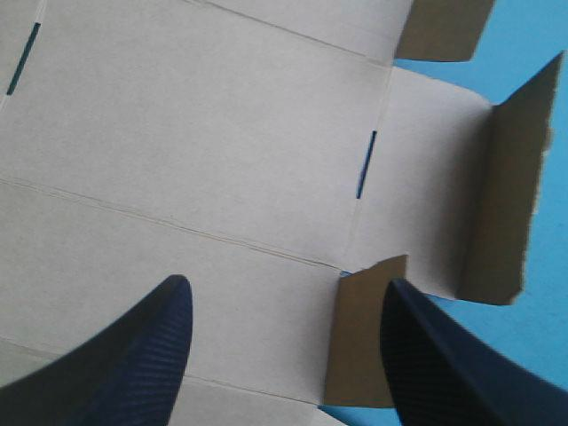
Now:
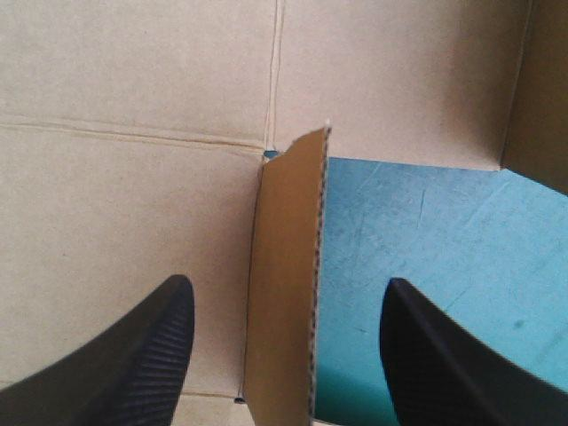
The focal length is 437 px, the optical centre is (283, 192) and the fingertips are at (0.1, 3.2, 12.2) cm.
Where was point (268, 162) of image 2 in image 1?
[348, 275]
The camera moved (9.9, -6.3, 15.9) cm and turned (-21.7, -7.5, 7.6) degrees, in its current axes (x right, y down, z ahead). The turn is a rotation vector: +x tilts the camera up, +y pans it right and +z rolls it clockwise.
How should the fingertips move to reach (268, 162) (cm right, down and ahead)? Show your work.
Same point in image 1: (348, 275)
Lens distortion: small
Without the rotation = (348, 275) rotated by (21.7, 7.5, -7.6) degrees = (409, 94)
Shift in x = 409 - 268 = 141 px
Pixels from centre = 409 - 283 = 126 px
Depth = (focal length * move right - pixels from centre * move ahead) / shift = (437 * 9.9 - 126 * 15.9) / 141 = (4326.3 - 2003.4) / 141 = 2322.9 / 141 = 16.5 cm
Right of the camera = (x - centre x) * depth / focal length = (268 - 283) * 16.5 / 437 = -0.6 cm
Down from the camera = (y - centre y) * depth / focal length = (162 - 192) * 16.5 / 437 = -1.1 cm
From the fingertips = (right, down, depth) - fingertips = (-0.6, -1.1, 16.5) - (0.1, 3.2, 12.2) = (-0.7, -4.3, 4.3) cm
Is that point where the fingertips would close? no
